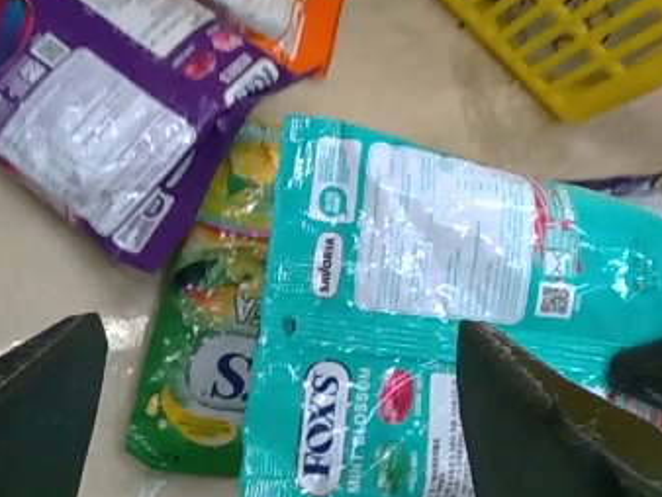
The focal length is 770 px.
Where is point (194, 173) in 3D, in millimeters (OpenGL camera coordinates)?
(-57, 32, -317)

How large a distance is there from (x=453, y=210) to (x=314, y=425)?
0.083m

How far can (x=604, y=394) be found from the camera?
0.857ft

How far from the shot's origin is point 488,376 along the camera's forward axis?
0.123 metres

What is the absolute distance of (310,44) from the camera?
0.400 m

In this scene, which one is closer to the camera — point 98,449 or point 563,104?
point 98,449

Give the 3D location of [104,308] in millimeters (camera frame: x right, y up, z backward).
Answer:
(-95, -25, -321)

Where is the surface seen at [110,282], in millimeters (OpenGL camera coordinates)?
(-94, -14, -326)

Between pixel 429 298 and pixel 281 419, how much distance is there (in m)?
0.062

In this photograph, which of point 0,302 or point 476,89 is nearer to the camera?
point 0,302

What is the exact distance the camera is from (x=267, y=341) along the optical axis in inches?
9.77

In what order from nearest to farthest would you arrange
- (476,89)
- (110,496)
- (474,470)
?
(474,470) < (110,496) < (476,89)

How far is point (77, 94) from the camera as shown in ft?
1.007

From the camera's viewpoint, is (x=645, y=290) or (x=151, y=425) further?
(x=151, y=425)

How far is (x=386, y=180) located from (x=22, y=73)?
0.522ft

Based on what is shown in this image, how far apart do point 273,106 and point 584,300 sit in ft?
0.637

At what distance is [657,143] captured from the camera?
0.503 metres

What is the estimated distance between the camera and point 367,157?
0.837 feet

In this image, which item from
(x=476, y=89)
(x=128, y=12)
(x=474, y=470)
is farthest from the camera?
(x=476, y=89)

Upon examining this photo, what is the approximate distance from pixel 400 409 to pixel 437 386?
0.047 feet

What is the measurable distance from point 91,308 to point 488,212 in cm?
17.0

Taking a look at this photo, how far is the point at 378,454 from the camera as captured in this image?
24.6 cm

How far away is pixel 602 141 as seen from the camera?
0.481 m
